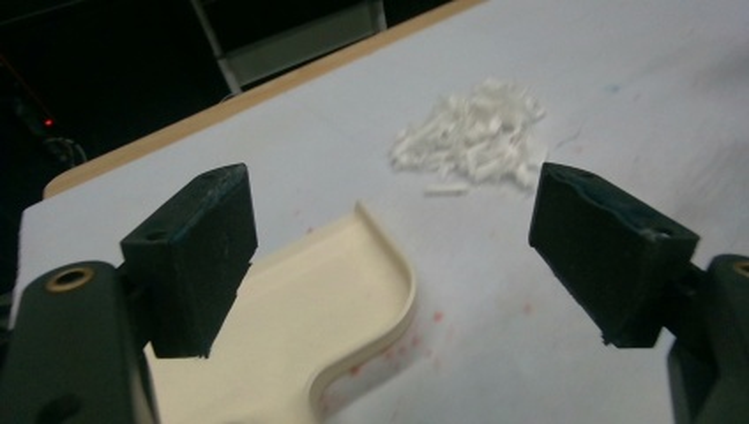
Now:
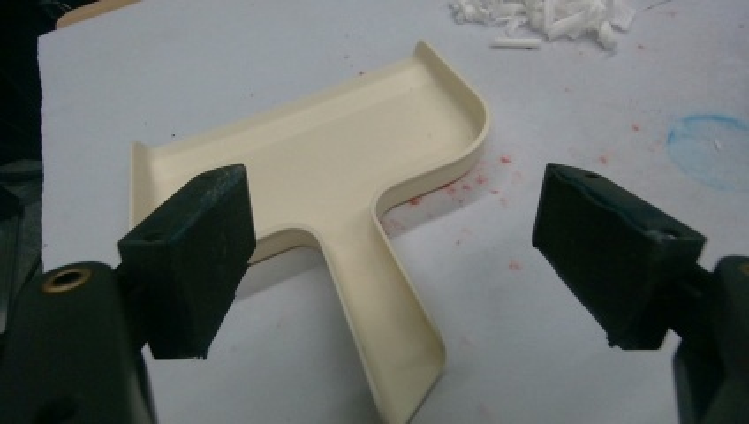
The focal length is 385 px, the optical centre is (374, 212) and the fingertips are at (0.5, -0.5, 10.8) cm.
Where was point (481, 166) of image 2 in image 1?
[416, 325]
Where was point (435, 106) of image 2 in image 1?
[373, 264]
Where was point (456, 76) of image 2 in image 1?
[388, 236]
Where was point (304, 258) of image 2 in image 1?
out of view
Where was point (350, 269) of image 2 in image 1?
out of view
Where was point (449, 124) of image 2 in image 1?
[385, 283]
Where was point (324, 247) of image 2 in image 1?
out of view
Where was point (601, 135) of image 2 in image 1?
[524, 281]
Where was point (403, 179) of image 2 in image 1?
[338, 354]
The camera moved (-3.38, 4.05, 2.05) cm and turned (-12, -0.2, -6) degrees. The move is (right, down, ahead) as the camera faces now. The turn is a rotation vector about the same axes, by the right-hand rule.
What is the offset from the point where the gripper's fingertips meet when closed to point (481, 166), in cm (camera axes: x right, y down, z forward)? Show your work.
Match in image 1: (416, 325)
Lens distortion: small
With the camera's turn undone = (416, 325) rotated by (12, 0.2, 6) degrees = (408, 245)
Disparity in y = 245 − 166 = 79 px
Pixels from centre = 245 − 212 = 33 px
Depth = (focal length × move down − pixels from centre × move ahead) ÷ disparity = (385 × 4.05 − 33 × 2.05) ÷ 79 = (1559.25 − 67.65) ÷ 79 = 1491.6 ÷ 79 = 18.9 cm
Right of the camera = (x − centre x) × depth ÷ focal length = (481 − 374) × 18.9 ÷ 385 = 5.3 cm
Down from the camera = (y − centre y) × depth ÷ focal length = (166 − 212) × 18.9 ÷ 385 = -2.3 cm
Offset = (right, down, depth) − fingertips = (5.3, -2.3, 18.9) − (0.5, -0.5, 10.8) = (4.8, -1.8, 8.1) cm
Between the fingers? no
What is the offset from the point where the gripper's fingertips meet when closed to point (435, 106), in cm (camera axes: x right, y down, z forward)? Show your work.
Match in image 1: (373, 264)
Lens distortion: small
With the camera's turn undone = (373, 264) rotated by (12, 0.2, 6) degrees = (373, 183)
Disparity in y = 183 − 106 = 77 px
Pixels from centre = 183 − 212 = -29 px
Depth = (focal length × move down − pixels from centre × move ahead) ÷ disparity = (385 × 4.05 − (-29) × 2.05) ÷ 77 = (1559.25 − (-59.45)) ÷ 77 = 1618.7 ÷ 77 = 21.0 cm
Right of the camera = (x − centre x) × depth ÷ focal length = (435 − 374) × 21.0 ÷ 385 = 3.3 cm
Down from the camera = (y − centre y) × depth ÷ focal length = (106 − 212) × 21.0 ÷ 385 = -5.8 cm
Offset = (right, down, depth) − fingertips = (3.3, -5.8, 21.0) − (0.5, -0.5, 10.8) = (2.8, -5.3, 10.2) cm
Between the fingers? no
